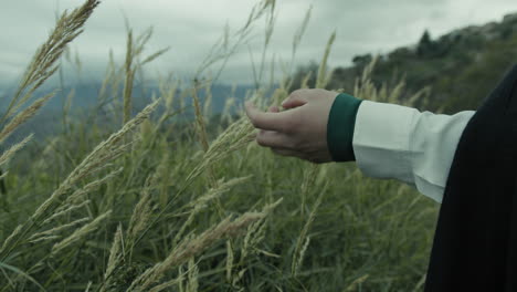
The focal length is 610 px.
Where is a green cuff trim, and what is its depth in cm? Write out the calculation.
Pixel: (343, 127)
Endpoints: (339, 162), (345, 93)
Size in the image = sqrt((345 - 339)^2 + (162 - 93)^2) = 69 px
Physical size: about 9.0 cm
Distance = focal length * physical size / size in the image = 610 * 9.0 / 69 = 79.6 cm
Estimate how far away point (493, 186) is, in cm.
68.6
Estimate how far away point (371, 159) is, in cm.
79.4
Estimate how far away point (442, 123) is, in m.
0.756
